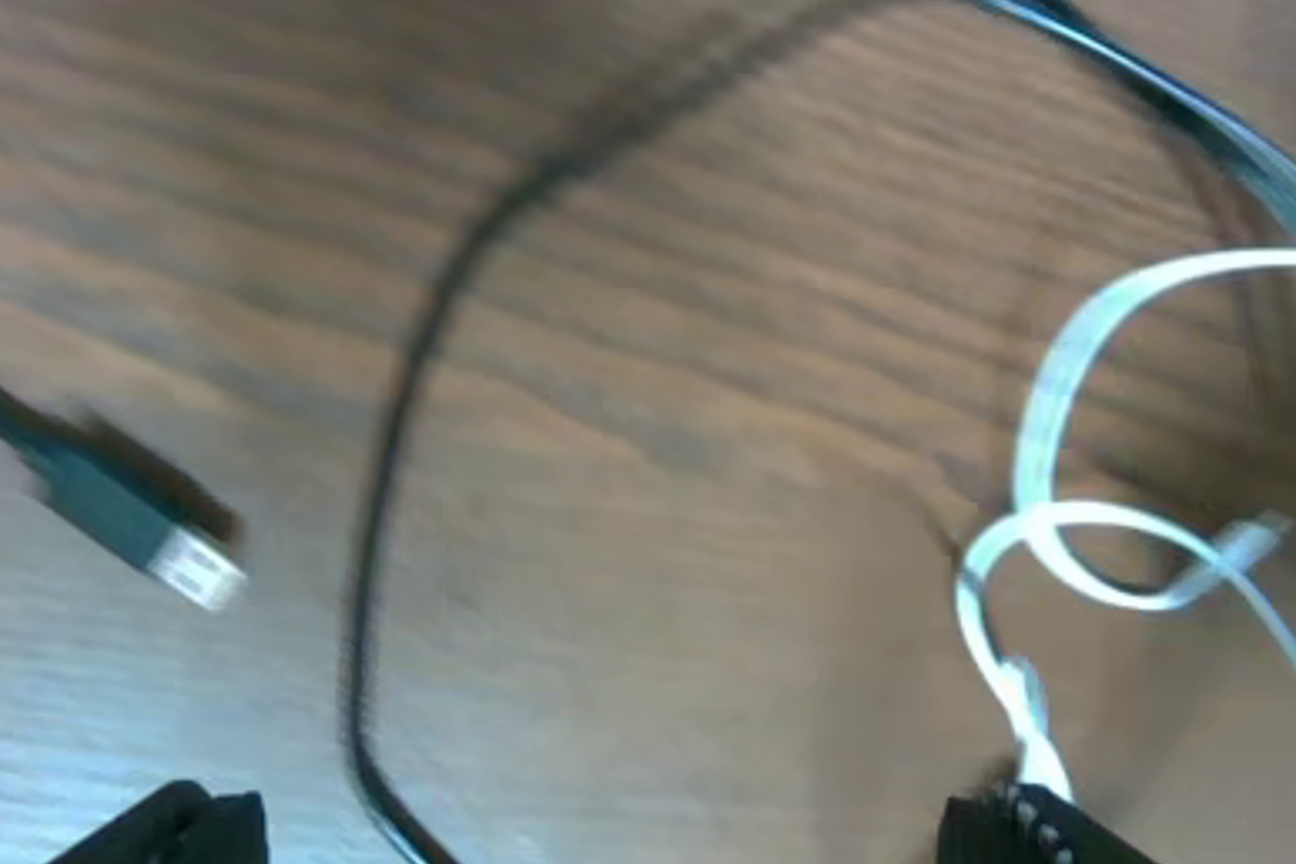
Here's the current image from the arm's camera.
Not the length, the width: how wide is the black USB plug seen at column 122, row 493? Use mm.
20 mm
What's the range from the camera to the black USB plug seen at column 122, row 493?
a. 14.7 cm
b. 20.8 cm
b. 20.8 cm
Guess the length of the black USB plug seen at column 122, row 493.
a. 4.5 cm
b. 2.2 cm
a. 4.5 cm
